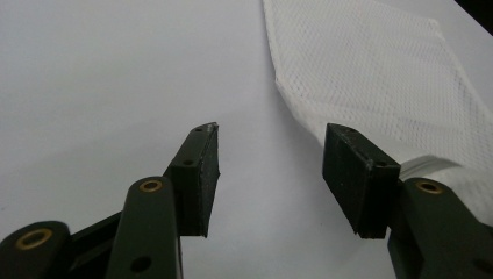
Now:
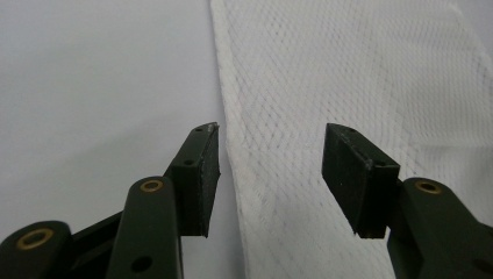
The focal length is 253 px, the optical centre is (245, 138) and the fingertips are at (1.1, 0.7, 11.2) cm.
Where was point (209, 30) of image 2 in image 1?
[262, 27]
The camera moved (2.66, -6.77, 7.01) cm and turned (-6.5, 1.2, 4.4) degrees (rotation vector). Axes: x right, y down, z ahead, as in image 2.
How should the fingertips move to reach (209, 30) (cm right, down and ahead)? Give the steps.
In image 1: (262, 27)
Lens distortion: small
Without the rotation = (262, 27) rotated by (6.5, -1.2, -4.4) degrees = (247, -10)
Shift in y = -10 - 30 = -40 px
Pixels from centre = -10 - 138 = -148 px
Depth = (focal length × move down - pixels from centre × move ahead) / shift = (253 × (-6.77) - (-148) × 7.01) / (-40) = (-1712.81 - (-1037.48)) / (-40) = -675.33 / (-40) = 16.9 cm
Right of the camera = (x - centre x) × depth / focal length = (209 - 245) × 16.9 / 253 = -2.4 cm
Down from the camera = (y - centre y) × depth / focal length = (30 - 138) × 16.9 / 253 = -7.2 cm
From the fingertips = (right, down, depth) - fingertips = (-2.4, -7.2, 16.9) - (1.1, 0.7, 11.2) = (-3.5, -7.9, 5.7) cm
Would closing now pinch that exact spot? no
